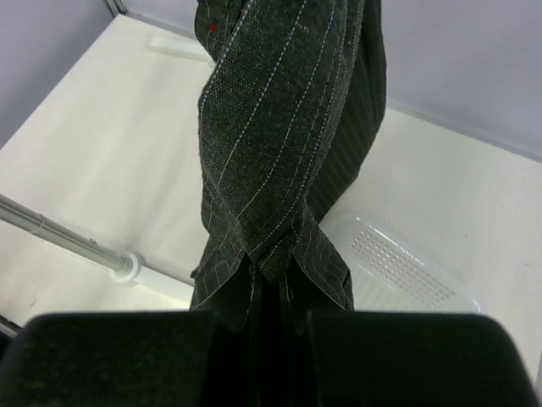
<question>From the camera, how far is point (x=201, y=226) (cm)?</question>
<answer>About 63.4 centimeters from the camera.</answer>
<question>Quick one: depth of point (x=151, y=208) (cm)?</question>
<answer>65.2 centimeters, roughly.</answer>
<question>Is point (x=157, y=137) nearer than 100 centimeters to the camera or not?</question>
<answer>Yes</answer>
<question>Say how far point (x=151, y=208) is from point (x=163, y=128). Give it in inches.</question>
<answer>It comes to 7.2 inches.</answer>
